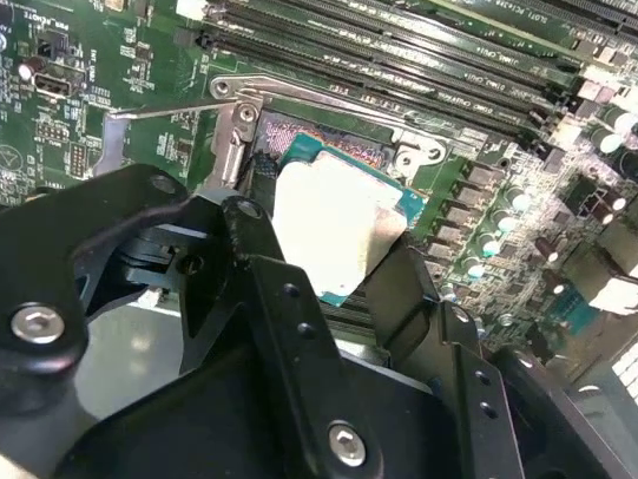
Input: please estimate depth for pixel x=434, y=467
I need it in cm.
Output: Roughly 7.5cm from the viewpoint.
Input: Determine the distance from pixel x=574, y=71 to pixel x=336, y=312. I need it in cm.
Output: Straight line: 15.4cm.
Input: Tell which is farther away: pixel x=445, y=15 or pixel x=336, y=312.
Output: Pixel x=336, y=312, I'd say.
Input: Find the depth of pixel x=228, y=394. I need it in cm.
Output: Approximately 6.8cm.
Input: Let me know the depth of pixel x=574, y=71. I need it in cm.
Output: That's 18.0cm.
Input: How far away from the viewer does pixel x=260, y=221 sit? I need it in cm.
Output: 10.9cm or so.
